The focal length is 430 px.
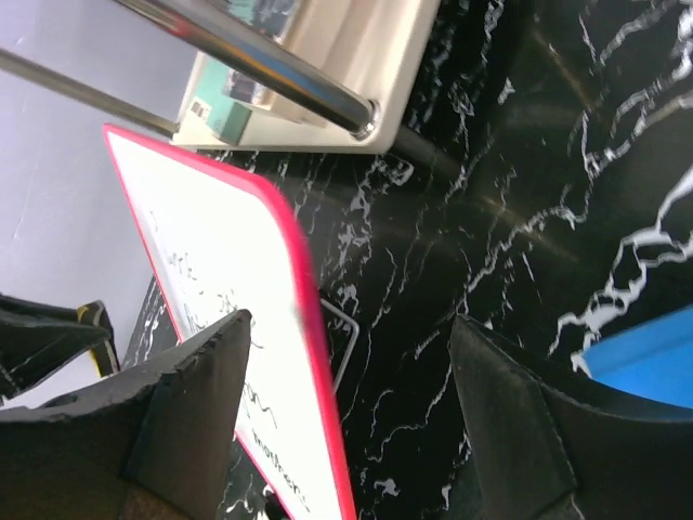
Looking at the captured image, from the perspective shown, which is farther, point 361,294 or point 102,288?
point 102,288

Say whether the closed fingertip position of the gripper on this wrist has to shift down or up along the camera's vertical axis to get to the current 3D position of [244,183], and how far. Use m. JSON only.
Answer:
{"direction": "up", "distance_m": 0.048}

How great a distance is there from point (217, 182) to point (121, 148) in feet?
0.686

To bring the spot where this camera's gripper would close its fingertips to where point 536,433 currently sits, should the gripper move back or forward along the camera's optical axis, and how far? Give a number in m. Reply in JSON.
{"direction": "back", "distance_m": 0.071}

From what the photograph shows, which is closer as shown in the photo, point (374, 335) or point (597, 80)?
point (597, 80)

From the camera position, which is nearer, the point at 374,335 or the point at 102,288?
the point at 374,335

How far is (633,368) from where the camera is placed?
19.8 cm

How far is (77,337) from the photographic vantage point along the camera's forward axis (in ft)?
1.205

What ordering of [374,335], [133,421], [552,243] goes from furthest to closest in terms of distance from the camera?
[374,335] > [552,243] > [133,421]

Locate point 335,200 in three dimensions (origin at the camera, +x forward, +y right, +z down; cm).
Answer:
(41.3, -1.5, -6.2)

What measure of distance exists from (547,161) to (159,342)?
2.087 feet

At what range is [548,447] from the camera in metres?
0.074

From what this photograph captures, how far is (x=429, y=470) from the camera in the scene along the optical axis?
0.891ft

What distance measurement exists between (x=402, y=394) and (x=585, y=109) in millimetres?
217

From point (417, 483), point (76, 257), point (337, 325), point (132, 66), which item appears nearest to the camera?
point (417, 483)

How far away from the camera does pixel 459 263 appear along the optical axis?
11.43 inches

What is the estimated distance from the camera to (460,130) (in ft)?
1.035

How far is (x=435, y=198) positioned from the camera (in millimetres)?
319

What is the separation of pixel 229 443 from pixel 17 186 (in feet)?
2.515

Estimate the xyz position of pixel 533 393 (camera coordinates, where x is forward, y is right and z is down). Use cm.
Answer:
(8.0, 3.5, 2.5)

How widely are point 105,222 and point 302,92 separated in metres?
0.654

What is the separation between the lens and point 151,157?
0.850 feet

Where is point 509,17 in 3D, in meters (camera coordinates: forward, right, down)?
(0.304, 0.115, -0.179)

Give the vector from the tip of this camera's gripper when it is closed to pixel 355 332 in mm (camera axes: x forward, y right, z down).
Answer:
(203, 6, 36)

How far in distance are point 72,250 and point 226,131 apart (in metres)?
0.492

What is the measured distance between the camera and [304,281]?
0.140 meters

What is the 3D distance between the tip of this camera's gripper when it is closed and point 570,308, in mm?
146
